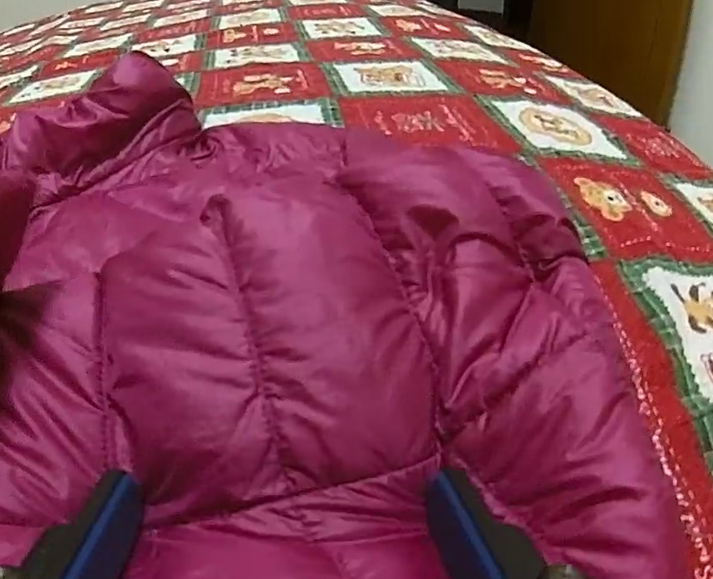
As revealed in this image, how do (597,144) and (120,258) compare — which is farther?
(597,144)

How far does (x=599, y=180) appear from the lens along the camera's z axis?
10.19 inches

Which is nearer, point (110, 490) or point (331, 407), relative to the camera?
point (110, 490)

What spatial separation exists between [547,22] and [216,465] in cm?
267.6

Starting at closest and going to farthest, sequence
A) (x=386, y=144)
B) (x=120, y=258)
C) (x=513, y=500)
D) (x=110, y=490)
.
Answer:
(x=110, y=490)
(x=513, y=500)
(x=120, y=258)
(x=386, y=144)

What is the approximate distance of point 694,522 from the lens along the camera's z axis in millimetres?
109

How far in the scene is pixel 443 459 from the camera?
0.12 m

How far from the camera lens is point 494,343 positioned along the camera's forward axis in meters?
0.13

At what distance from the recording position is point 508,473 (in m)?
0.11

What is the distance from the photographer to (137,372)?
0.380 feet

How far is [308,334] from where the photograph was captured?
12.2 cm

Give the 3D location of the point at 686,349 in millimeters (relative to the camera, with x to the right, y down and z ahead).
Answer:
(123, 18, 159)

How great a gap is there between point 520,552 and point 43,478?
10.8 centimetres

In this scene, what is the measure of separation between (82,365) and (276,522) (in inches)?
2.56

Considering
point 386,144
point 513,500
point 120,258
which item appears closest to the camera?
point 513,500

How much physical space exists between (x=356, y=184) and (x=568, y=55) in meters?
2.47

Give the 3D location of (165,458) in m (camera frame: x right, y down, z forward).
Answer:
(-0.043, 0.039, 0.106)

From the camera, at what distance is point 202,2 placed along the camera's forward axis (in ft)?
2.35

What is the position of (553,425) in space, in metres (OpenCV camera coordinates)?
(0.047, 0.031, 0.112)

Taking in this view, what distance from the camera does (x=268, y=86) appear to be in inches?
13.74

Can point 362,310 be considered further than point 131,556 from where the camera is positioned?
Yes

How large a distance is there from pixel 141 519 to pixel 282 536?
3.2cm

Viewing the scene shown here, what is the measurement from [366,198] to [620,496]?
108mm
